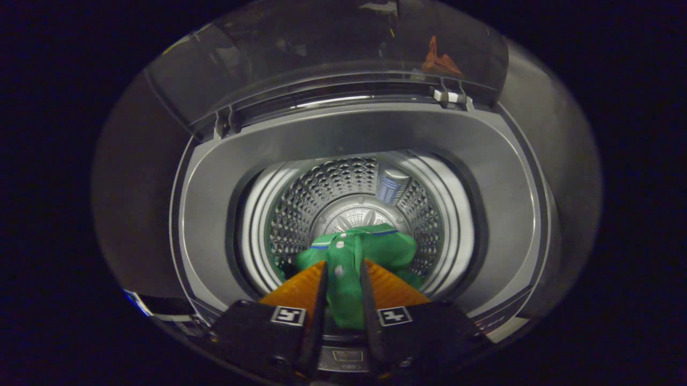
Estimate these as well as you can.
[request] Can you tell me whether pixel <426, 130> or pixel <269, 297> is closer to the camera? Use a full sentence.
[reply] Comparing pixel <426, 130> and pixel <269, 297>, the smaller distance from the camera belongs to pixel <269, 297>.
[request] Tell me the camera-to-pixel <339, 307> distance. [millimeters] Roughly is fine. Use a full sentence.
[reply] The camera sees pixel <339, 307> at a depth of 112 millimetres.
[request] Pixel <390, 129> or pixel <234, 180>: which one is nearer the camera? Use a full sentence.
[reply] Comparing how far pixel <390, 129> and pixel <234, 180> are from the camera, the nearer is pixel <390, 129>.
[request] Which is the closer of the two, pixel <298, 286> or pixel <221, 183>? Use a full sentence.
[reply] Between pixel <221, 183> and pixel <298, 286>, the nearer to the camera turns out to be pixel <298, 286>.
